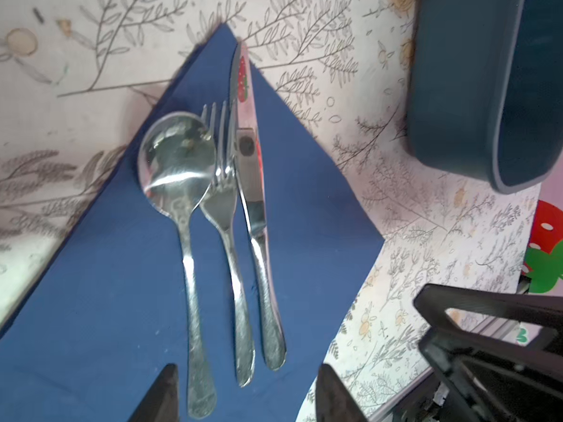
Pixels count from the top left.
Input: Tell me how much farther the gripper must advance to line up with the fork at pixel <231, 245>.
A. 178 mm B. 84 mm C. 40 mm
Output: B
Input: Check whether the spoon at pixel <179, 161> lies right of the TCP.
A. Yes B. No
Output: B
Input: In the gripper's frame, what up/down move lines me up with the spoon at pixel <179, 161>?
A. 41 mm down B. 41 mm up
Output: B
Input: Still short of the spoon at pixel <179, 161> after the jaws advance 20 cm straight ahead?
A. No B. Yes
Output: A
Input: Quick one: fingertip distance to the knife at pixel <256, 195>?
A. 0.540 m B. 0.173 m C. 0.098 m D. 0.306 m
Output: C
